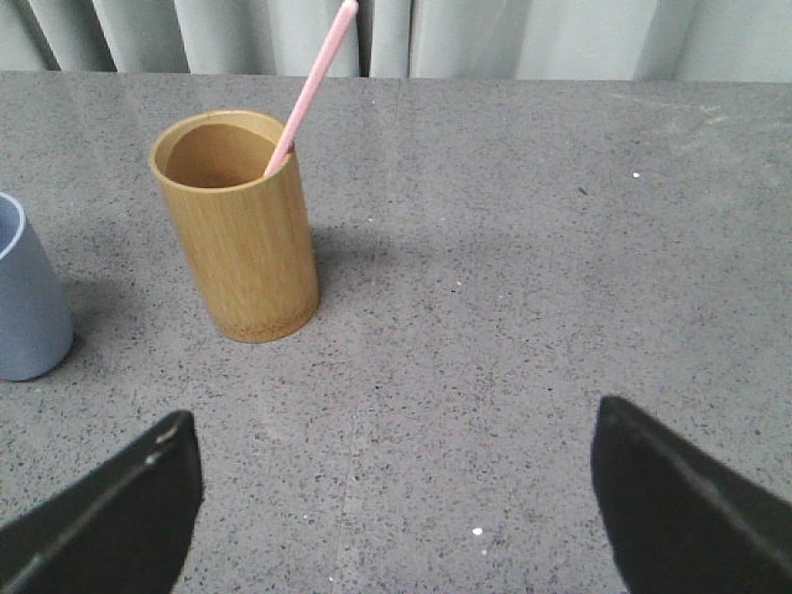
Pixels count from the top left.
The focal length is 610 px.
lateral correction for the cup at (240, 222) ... Left.
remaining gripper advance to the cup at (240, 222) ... 9 inches.
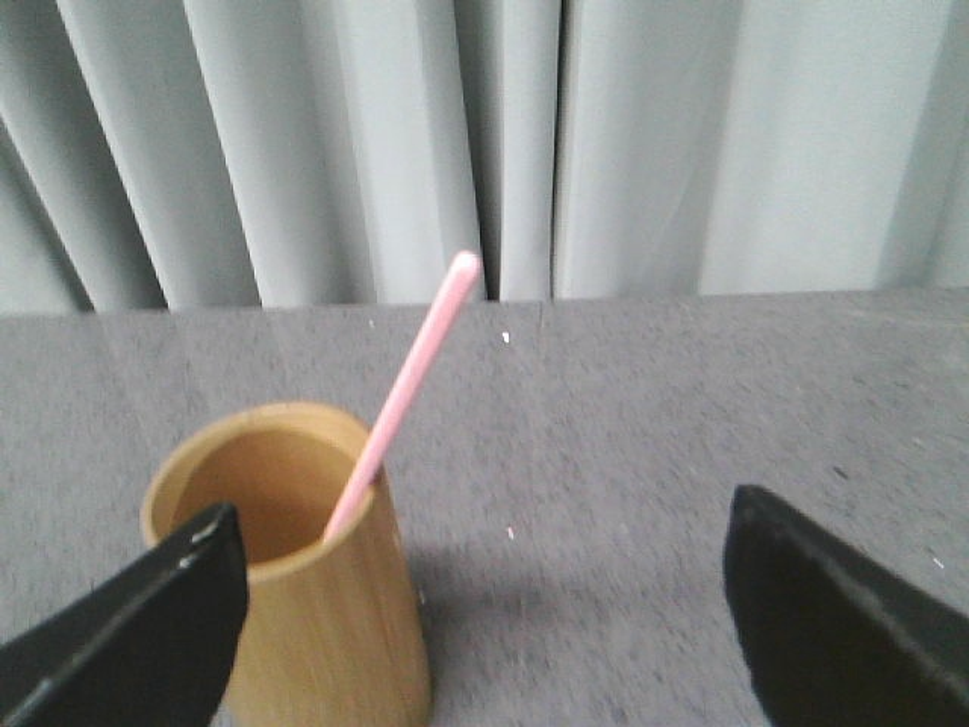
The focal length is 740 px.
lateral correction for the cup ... Left.
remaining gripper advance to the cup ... 4 inches.
